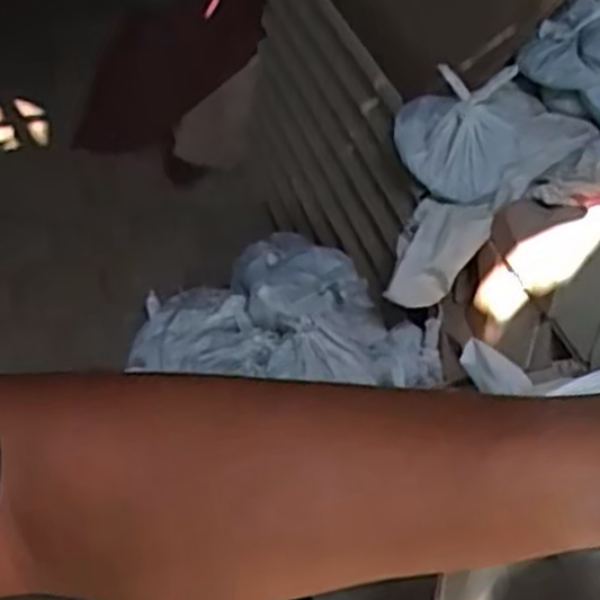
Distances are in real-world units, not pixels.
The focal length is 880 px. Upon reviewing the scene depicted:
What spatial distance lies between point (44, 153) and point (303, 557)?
7.840ft

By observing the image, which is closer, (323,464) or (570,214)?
(323,464)

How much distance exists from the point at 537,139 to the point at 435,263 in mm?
299

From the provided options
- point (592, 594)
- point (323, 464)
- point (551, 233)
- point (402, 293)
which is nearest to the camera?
point (323, 464)

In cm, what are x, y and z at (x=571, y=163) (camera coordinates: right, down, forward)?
(41.1, -20.7, 131.8)

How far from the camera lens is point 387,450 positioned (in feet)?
0.979

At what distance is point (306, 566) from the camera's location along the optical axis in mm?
316

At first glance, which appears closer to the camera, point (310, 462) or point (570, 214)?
point (310, 462)

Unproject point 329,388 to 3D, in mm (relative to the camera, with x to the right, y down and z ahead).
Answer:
(11, 33, 333)

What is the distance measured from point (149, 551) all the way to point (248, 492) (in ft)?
0.140

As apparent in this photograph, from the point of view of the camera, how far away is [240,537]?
31.2cm

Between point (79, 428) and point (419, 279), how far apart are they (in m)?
1.092

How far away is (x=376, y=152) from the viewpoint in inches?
65.66

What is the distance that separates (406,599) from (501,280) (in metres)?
0.652

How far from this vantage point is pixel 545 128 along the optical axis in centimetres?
148.8

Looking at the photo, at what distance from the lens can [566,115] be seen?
149.9cm

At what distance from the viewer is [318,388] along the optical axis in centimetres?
33.4

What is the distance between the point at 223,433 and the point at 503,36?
140.0 cm

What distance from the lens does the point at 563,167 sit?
132.4 cm

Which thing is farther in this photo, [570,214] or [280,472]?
[570,214]

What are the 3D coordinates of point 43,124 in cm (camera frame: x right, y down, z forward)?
(-76.9, -52.6, 260.5)

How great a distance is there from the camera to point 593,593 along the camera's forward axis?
2.050 feet

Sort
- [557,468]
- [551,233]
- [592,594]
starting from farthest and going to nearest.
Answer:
[551,233] > [592,594] > [557,468]
